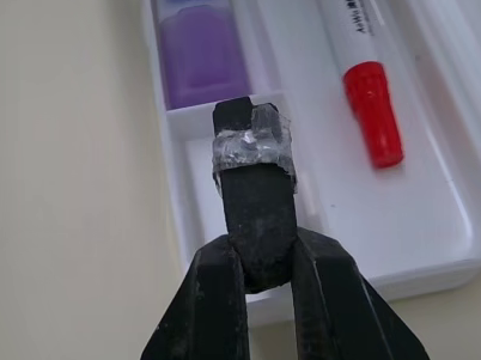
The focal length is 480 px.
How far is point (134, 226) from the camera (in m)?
0.147
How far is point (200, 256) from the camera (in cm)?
8.6
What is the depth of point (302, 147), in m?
0.153
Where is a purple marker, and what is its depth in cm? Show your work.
Pixel: (201, 52)
Edges: (157, 11), (228, 1)
Apparent size = √((228 − 157)² + (11 − 1)²) = 72 px
Real size ≈ 2.5 cm
Distance from the camera = focal length × real size ÷ apparent size = 480 × 2.5 ÷ 72 = 16.7 cm
